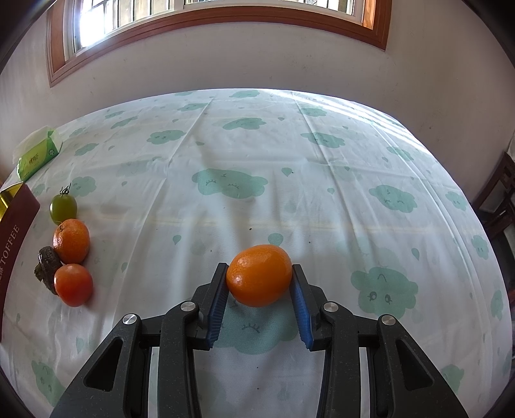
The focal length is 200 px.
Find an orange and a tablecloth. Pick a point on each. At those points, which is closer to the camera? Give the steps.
Orange: pixel (258, 274), depth ≈ 9.8 cm
Tablecloth: pixel (289, 160), depth ≈ 21.5 cm
Depths: 9.8 < 21.5
Answer: orange
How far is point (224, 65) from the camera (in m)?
0.531
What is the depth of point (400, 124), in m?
0.391
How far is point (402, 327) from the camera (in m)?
0.055
